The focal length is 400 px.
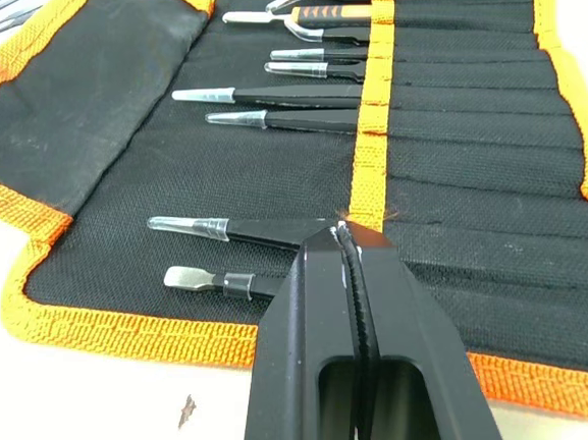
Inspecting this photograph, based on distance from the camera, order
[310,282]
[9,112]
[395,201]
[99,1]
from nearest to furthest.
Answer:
[310,282] < [395,201] < [9,112] < [99,1]

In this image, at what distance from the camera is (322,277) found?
0.071m

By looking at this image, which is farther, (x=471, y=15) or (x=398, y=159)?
(x=471, y=15)

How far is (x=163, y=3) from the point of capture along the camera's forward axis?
0.192m

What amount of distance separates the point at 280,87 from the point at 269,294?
0.088 meters

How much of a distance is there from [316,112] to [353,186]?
0.038 metres

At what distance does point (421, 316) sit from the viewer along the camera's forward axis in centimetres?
6.5

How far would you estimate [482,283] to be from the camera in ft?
0.340

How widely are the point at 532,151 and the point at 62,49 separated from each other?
0.596 feet

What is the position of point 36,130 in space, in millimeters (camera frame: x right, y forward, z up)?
(-95, 147, 33)

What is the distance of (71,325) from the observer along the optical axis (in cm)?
10.6

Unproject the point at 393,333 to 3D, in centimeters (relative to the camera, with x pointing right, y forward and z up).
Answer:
(1.5, 6.2, -1.8)

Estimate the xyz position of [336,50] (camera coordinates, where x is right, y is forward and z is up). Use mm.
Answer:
(19, 171, 74)

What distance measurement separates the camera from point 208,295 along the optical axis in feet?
0.362

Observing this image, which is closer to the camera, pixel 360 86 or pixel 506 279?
pixel 506 279

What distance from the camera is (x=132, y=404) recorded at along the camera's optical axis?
0.095 metres

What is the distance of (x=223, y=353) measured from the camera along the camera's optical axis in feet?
0.324

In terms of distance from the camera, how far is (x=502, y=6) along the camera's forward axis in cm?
18.0

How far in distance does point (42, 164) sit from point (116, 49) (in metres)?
0.065

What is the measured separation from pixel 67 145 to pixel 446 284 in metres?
0.136

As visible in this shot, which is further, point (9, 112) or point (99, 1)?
point (99, 1)

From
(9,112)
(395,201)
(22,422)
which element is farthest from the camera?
(9,112)

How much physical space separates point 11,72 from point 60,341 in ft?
0.363
